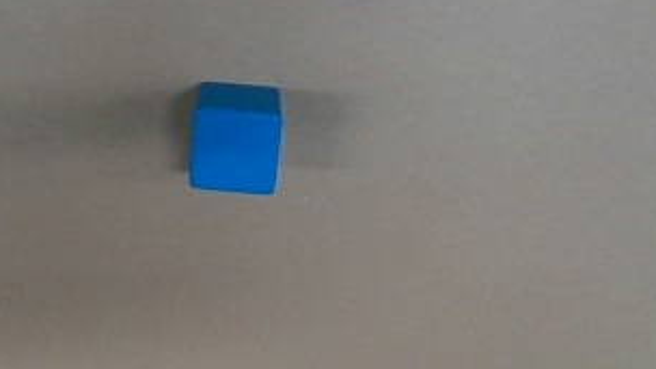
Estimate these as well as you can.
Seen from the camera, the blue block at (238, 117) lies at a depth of 46.8 centimetres.
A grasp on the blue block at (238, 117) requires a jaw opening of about 4.9 centimetres.
